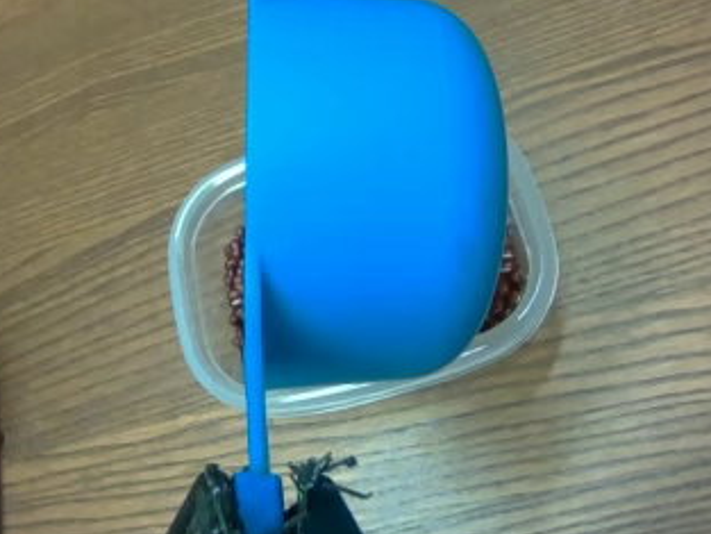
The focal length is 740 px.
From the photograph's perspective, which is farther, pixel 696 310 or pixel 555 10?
pixel 555 10

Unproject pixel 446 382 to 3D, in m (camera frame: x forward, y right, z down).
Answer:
(0.359, 0.042, 0.055)

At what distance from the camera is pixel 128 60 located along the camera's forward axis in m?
0.454

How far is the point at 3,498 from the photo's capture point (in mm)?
393

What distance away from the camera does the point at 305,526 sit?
0.076 meters

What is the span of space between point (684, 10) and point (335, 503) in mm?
375

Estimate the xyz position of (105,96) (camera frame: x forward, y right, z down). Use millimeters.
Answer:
(451, -159, -108)

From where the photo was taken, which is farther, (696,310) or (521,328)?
(696,310)

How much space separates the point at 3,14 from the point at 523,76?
1.173ft

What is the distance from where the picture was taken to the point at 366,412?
1.192ft

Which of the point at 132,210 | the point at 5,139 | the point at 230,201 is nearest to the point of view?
the point at 230,201

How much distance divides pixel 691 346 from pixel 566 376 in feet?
0.178

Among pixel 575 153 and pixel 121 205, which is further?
pixel 121 205

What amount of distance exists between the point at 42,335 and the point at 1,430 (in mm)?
58

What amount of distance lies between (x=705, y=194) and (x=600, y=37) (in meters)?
0.097

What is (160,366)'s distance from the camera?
0.394 metres

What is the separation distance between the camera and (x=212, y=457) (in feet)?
1.227

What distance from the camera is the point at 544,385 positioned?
0.349m

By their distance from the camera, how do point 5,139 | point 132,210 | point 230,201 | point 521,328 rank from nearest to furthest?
1. point 521,328
2. point 230,201
3. point 132,210
4. point 5,139

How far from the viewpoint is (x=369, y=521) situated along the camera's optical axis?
13.77 inches

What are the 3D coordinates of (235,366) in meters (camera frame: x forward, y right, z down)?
(0.324, -0.054, 0.044)

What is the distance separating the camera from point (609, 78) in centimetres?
38.0

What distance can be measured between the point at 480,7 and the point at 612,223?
0.461 feet
